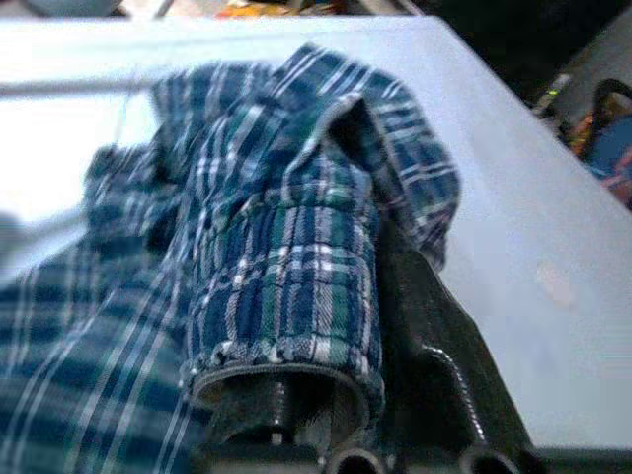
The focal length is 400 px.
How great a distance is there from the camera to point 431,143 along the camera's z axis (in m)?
0.119

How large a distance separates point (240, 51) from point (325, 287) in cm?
32.9

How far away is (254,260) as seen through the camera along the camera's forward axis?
0.070 meters

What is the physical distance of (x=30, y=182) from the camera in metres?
0.190

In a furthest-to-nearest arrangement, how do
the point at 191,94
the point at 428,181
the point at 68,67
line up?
the point at 68,67
the point at 191,94
the point at 428,181

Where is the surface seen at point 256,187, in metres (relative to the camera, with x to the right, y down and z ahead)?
(-0.012, -0.009, 0.081)

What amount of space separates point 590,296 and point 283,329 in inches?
17.86

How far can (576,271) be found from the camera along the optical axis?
0.423 meters

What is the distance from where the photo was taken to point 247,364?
60 millimetres

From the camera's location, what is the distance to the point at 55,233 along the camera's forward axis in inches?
7.16

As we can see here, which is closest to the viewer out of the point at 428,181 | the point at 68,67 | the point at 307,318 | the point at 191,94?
the point at 307,318

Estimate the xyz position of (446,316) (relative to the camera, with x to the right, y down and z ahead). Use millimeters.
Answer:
(21, 13, 64)

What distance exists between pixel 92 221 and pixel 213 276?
12.2 cm

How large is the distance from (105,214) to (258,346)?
0.449ft

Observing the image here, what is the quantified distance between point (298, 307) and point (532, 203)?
1.557ft

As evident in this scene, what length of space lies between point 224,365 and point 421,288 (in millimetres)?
34

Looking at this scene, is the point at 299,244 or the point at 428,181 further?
the point at 428,181

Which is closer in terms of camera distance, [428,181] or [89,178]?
[428,181]

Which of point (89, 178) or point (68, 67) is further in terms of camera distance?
point (68, 67)

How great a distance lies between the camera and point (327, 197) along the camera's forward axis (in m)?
0.076

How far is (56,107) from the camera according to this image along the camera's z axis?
0.221 m

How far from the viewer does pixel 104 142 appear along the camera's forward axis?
0.222 meters

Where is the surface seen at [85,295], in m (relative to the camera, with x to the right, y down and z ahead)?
(-0.086, 0.024, 0.149)
